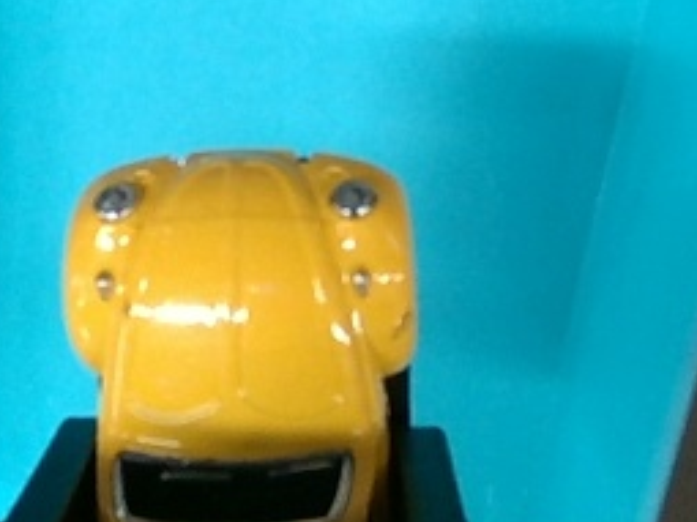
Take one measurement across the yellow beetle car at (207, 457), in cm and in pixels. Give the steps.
Physical size ≈ 3.7 cm
Endpoints: (97, 457), (386, 457)
Apparent size = 386 − 97 = 289 px
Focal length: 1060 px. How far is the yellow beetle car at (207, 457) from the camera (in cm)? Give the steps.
Depth = focal length × physical size ÷ apparent size = 1060 × 3.7 ÷ 289 = 13.6 cm
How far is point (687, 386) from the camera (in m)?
0.26
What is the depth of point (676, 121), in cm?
29.0
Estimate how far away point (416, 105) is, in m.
0.35
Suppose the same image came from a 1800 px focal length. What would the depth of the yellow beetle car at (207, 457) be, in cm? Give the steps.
Depth = focal length × physical size ÷ apparent size = 1800 × 3.7 ÷ 289 = 23.0 cm
